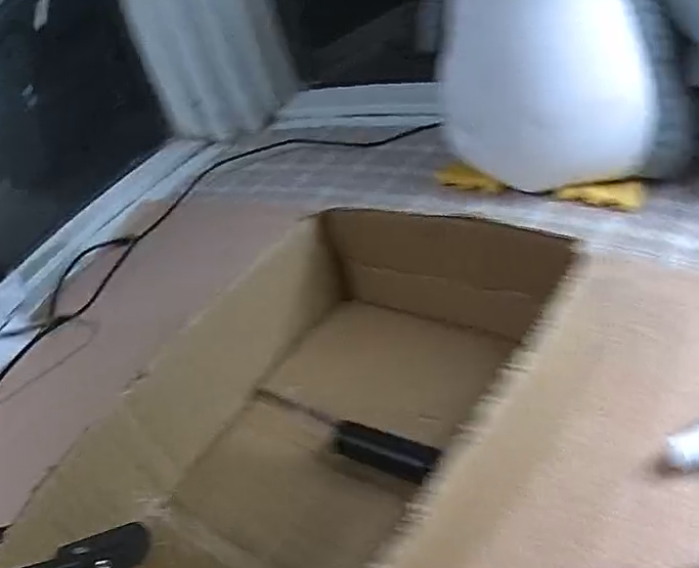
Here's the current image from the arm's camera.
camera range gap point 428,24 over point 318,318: 9.0 cm
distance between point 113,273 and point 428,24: 34.0 cm
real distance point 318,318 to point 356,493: 12.6 cm
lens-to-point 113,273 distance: 56.1 cm
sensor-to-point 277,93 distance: 72.5 cm
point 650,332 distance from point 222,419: 22.4 cm
